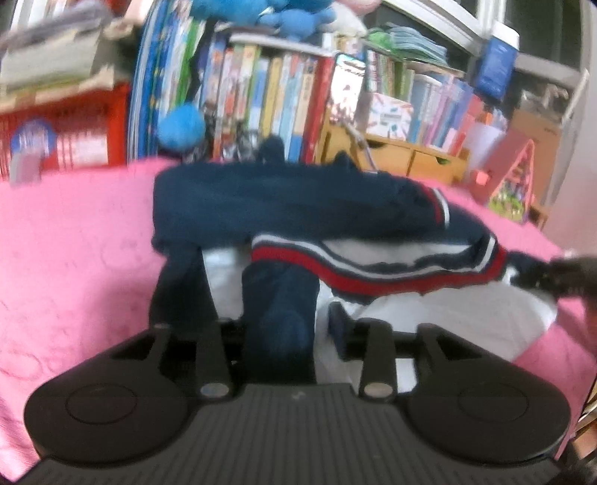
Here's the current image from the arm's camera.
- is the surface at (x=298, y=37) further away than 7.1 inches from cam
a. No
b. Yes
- b
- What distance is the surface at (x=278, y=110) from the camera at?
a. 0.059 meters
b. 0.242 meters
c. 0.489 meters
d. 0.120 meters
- c
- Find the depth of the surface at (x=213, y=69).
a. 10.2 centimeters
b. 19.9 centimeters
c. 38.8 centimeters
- c
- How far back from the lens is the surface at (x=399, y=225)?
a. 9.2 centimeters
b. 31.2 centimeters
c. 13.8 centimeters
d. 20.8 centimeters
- b
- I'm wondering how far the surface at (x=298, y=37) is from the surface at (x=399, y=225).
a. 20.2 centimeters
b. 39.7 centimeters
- b
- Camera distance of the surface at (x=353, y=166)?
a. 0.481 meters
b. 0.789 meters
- a
